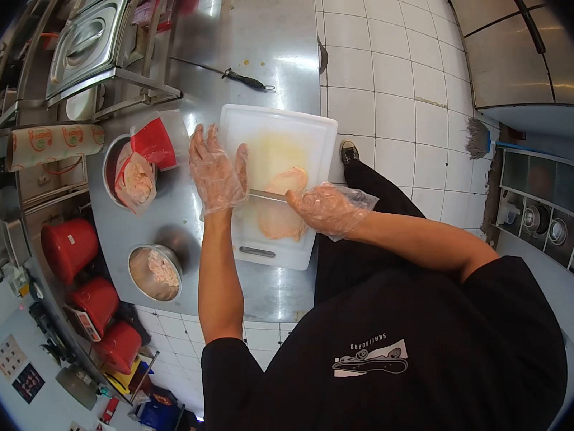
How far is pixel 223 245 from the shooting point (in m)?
0.387

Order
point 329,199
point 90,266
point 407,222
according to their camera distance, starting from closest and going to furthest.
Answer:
point 407,222 → point 329,199 → point 90,266

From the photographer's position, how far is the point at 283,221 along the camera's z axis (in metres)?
0.482

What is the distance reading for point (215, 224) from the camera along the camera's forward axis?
1.248 feet

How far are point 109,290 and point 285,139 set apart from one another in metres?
2.122

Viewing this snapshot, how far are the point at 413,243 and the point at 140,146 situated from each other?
1.595ft

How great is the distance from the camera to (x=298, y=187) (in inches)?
18.13

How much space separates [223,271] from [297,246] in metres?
0.190

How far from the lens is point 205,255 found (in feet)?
1.258

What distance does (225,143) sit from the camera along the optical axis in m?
0.439

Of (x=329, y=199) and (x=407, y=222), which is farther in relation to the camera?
(x=329, y=199)

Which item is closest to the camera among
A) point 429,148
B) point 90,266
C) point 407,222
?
point 407,222

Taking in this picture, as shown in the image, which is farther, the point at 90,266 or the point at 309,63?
the point at 90,266

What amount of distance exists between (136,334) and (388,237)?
2455 millimetres

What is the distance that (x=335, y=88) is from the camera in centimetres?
116.8

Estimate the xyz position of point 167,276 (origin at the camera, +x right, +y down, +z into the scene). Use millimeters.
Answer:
(-328, 166, 521)

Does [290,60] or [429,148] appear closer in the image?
[290,60]

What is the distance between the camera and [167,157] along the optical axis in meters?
0.416

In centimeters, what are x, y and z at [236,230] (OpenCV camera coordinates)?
(-11.5, 3.4, 49.8)

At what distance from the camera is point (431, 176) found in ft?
4.207

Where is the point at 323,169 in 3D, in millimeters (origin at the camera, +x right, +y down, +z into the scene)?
(77, -97, 457)

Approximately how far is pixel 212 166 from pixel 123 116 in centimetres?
37.7

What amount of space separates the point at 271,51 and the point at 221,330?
57.8 centimetres
